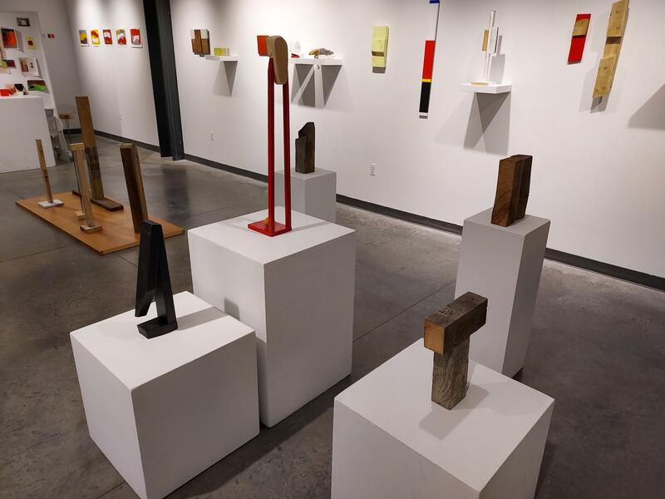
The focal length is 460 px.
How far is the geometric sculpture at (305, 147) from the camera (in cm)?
281.0
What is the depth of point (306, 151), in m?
2.773
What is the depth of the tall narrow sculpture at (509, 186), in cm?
216.4
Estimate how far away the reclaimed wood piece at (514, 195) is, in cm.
216.4
